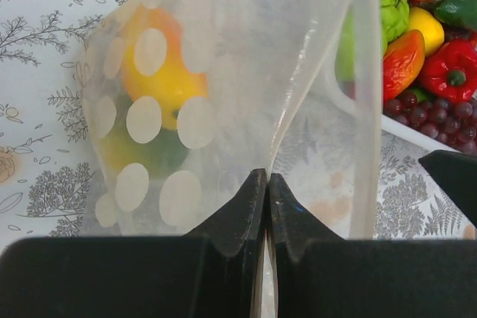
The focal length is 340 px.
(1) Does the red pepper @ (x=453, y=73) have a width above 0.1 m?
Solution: No.
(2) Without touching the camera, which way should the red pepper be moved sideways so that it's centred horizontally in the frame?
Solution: Left.
